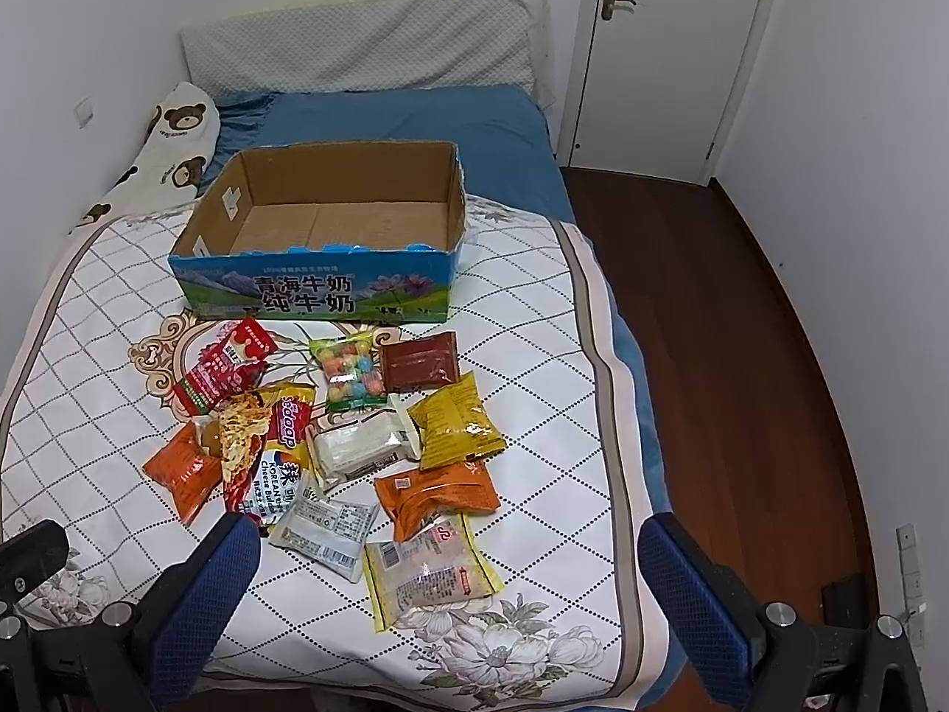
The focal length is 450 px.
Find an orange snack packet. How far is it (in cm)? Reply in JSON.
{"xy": [412, 495], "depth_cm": 43.5}
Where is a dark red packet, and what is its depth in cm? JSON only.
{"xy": [429, 362], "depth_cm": 52.6}
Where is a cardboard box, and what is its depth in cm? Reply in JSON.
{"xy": [334, 229], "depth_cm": 65.6}
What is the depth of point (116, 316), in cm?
52.2
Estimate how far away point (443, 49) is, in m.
1.447
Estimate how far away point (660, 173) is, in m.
2.077
